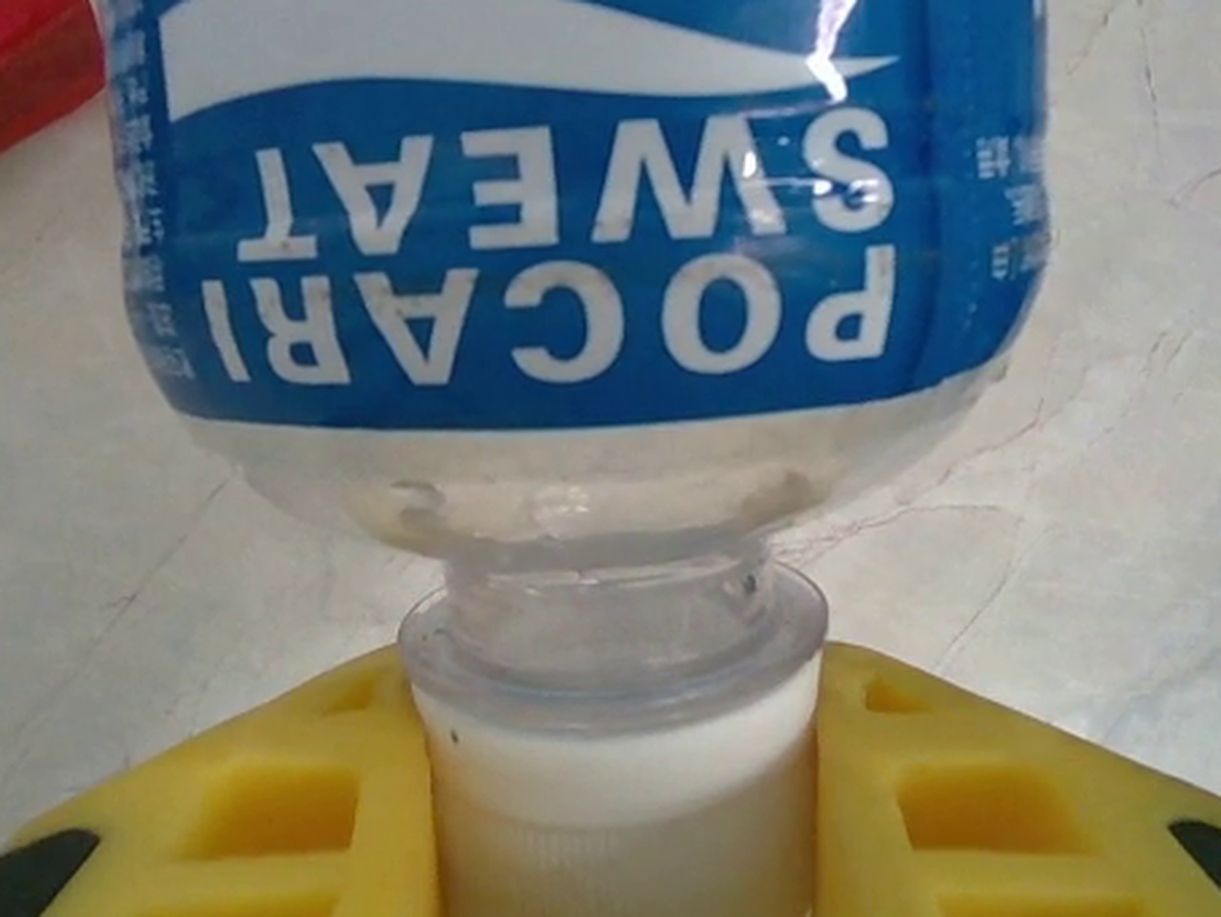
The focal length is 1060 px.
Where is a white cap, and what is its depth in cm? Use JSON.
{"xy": [649, 843], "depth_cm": 6.8}
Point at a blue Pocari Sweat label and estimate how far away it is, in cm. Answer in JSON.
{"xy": [571, 14], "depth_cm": 5.4}
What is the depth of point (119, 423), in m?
0.280
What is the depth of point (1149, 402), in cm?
32.2
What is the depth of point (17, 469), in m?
0.272
